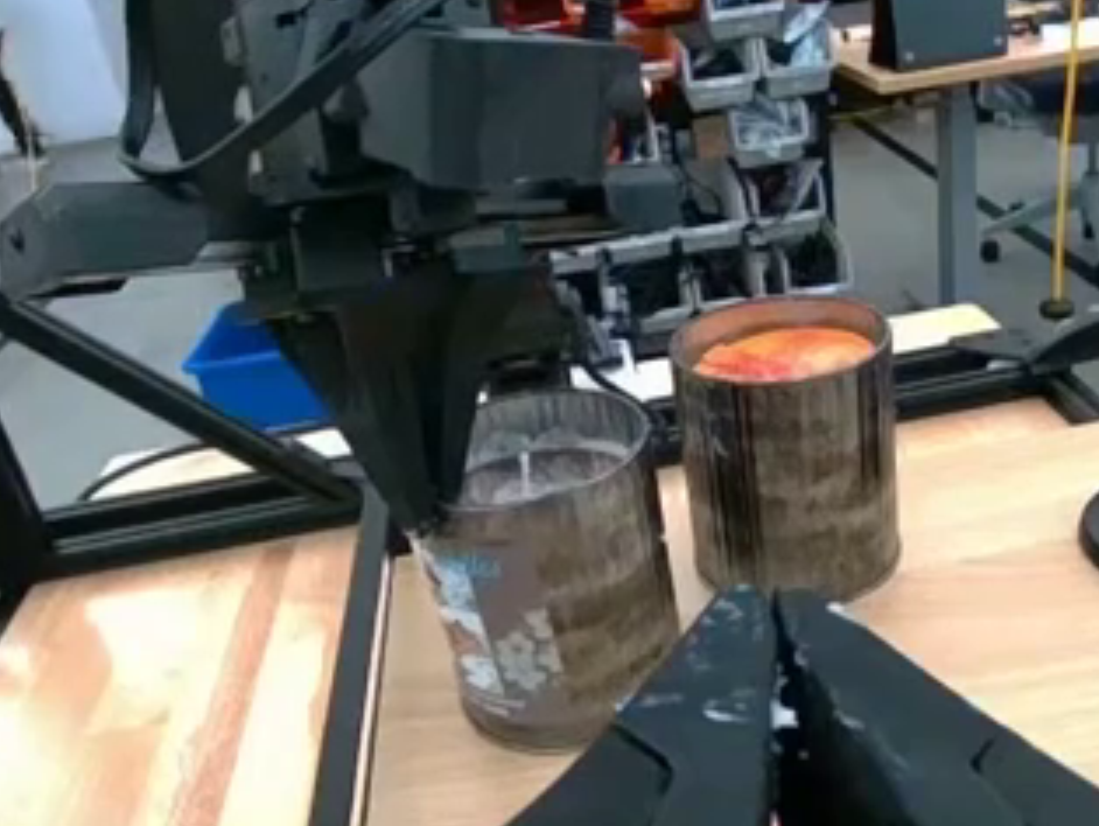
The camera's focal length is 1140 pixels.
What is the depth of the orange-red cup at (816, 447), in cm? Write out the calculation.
Physical span ~ 7.3 cm
Edges: (685, 457), (898, 442)
Span in the image = sqrt((898 - 685)**2 + (457 - 442)**2) = 214 px
Depth = focal length * physical span / span in the image = 1140 * 7.3 / 214 = 38.9 cm
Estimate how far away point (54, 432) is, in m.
2.922
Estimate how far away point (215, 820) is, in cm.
55.2
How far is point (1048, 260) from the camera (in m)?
3.259
